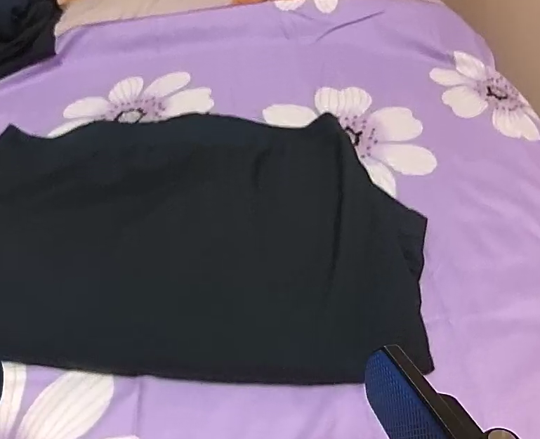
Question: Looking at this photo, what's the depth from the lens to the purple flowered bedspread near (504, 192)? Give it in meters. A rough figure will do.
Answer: 0.46 meters

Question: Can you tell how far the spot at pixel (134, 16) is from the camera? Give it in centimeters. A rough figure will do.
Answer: 71 centimeters

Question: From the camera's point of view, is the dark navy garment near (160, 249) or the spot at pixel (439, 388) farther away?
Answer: The dark navy garment near (160, 249)

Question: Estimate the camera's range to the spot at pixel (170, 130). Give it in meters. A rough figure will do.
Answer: 0.48 meters

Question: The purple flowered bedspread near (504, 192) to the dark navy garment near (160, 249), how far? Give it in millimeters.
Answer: 395 millimeters

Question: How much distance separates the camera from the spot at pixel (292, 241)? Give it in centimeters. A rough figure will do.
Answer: 37 centimeters

